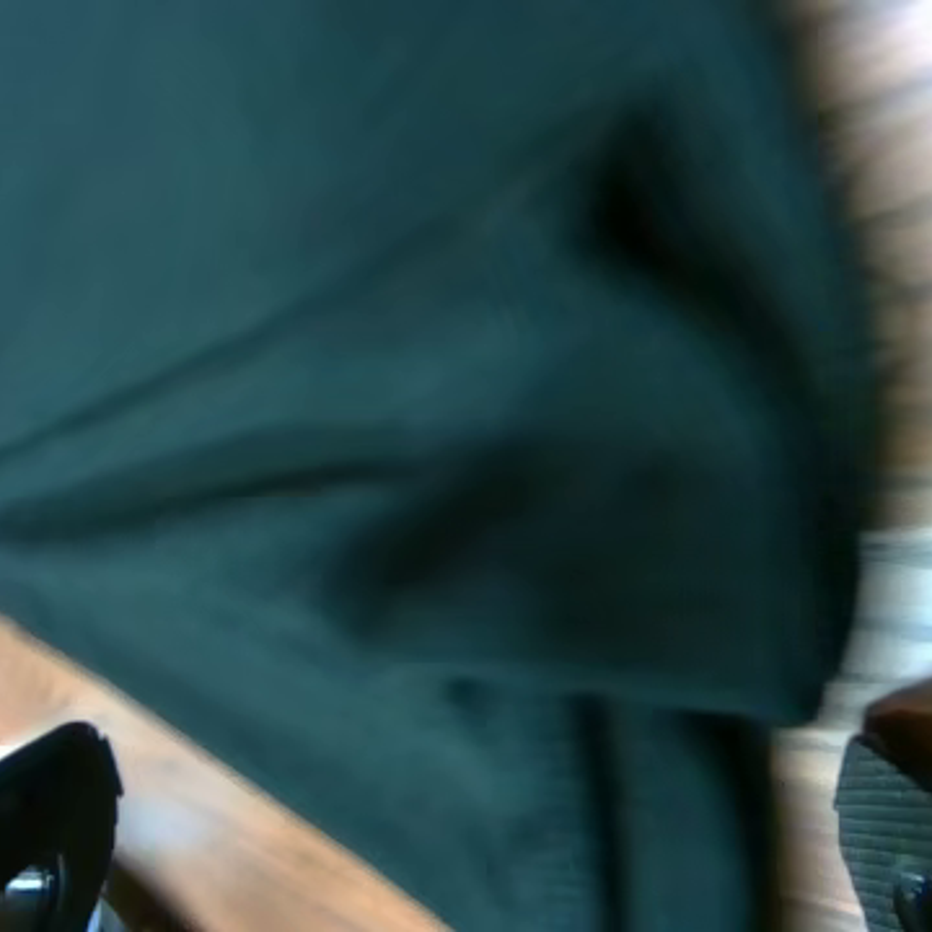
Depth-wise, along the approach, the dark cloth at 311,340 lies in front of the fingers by 1.9 in.
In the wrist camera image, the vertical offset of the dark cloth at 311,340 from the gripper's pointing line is 1.4 in up.
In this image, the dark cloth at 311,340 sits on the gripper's left.
